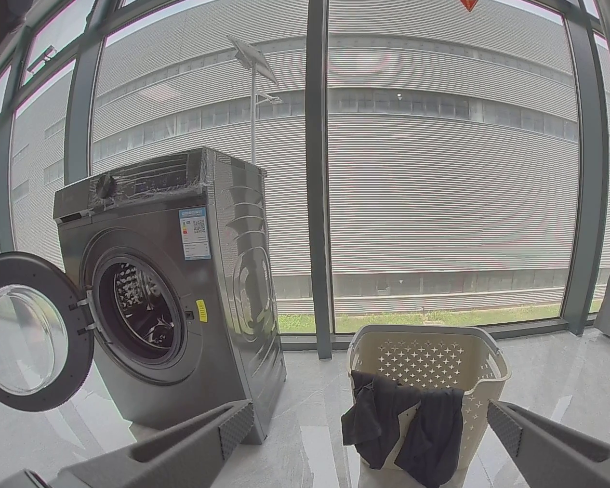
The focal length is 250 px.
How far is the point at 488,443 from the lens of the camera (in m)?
0.468

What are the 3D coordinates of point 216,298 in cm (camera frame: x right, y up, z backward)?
(-20.4, -12.0, -56.5)

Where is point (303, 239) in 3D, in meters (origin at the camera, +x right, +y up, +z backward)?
(-0.007, 0.023, -1.187)

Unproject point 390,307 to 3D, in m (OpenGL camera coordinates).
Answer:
(0.424, -0.318, -1.187)

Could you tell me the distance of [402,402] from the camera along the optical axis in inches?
16.45

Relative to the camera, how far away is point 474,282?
1.093m

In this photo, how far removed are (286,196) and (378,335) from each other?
2.475 ft

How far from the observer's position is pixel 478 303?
43.47 inches

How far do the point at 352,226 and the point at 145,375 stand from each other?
98.2 centimetres

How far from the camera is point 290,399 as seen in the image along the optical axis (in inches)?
34.01

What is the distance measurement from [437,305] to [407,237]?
1.363 feet

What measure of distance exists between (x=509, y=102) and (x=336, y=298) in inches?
52.85

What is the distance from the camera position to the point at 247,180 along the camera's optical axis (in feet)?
2.419

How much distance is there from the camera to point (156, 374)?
2.161ft

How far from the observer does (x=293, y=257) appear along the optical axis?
1.200 meters

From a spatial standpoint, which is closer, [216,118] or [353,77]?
[353,77]

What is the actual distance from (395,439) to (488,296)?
41.31 inches

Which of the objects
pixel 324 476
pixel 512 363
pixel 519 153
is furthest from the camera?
pixel 519 153

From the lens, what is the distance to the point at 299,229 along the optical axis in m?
1.184

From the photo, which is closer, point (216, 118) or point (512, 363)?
point (512, 363)

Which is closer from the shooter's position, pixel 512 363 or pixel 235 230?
pixel 235 230

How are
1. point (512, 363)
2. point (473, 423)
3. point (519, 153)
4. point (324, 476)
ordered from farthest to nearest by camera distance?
1. point (519, 153)
2. point (512, 363)
3. point (324, 476)
4. point (473, 423)

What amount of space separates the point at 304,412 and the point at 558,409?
37.71 inches
